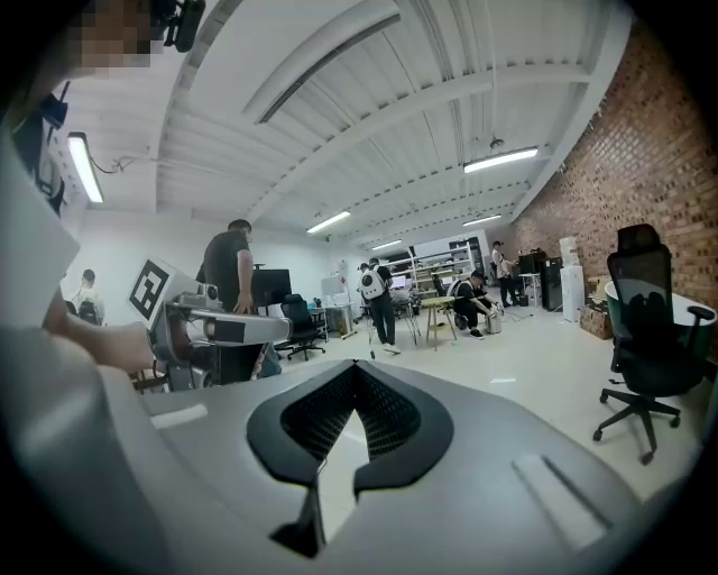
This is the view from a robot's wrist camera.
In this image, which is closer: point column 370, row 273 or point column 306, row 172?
point column 306, row 172
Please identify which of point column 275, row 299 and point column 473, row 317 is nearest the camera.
point column 473, row 317
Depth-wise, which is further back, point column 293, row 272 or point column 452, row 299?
point column 293, row 272
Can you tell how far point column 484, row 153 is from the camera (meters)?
1.99 m
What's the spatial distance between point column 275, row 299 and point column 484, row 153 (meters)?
4.54 m
